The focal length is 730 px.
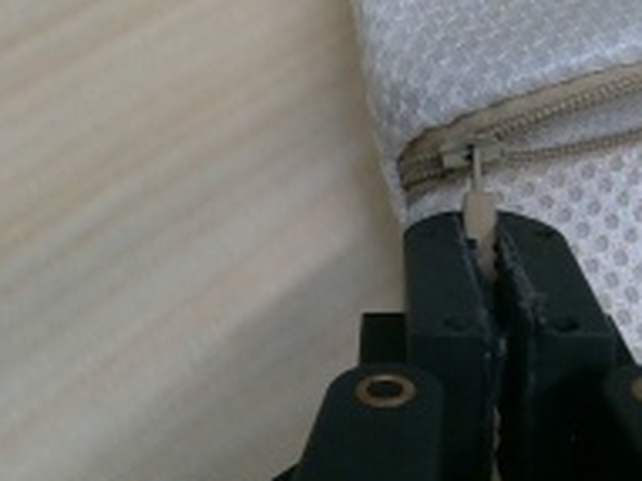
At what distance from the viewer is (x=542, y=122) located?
4.18 inches

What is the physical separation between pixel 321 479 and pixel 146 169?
9.5cm

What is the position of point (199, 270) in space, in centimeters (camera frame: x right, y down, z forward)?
(-2.1, 0.5, 13.4)

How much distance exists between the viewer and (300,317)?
13.0 cm

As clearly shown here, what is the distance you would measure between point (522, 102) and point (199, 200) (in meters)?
0.066

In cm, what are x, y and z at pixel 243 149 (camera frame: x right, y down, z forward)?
(-1.4, -1.8, 14.4)

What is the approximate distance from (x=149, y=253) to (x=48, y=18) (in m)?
0.058

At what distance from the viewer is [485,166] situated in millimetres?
107

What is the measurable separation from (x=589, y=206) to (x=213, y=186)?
2.73 inches

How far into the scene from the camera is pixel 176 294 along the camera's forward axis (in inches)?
5.22

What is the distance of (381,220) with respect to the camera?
13.7 cm

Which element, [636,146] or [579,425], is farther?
[636,146]

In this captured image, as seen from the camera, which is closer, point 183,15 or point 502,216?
point 502,216

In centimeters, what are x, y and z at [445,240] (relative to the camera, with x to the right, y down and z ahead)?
(1.6, 0.0, 9.4)

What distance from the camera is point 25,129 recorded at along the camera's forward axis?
14.7 centimetres

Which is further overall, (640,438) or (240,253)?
(240,253)

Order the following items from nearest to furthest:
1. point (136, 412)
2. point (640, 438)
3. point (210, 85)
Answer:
point (640, 438)
point (136, 412)
point (210, 85)

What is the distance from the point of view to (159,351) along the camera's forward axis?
12.9cm

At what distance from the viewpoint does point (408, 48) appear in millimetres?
111

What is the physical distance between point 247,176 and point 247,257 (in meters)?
0.016

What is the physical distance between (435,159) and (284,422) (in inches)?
1.99

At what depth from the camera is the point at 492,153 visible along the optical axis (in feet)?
0.345

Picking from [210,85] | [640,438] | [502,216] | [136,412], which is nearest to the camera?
[640,438]
